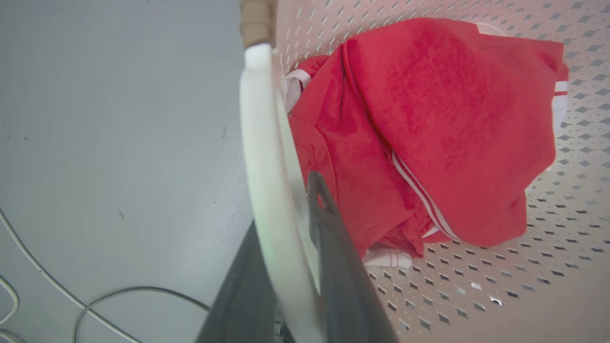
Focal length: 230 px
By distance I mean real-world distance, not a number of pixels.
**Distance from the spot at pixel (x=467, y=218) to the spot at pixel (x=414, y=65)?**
Estimated: 13.9 cm.

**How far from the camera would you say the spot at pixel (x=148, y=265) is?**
About 34.4 cm from the camera.

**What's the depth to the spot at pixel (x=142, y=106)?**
40.8 cm from the camera.

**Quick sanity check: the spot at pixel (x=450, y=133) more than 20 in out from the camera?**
No.

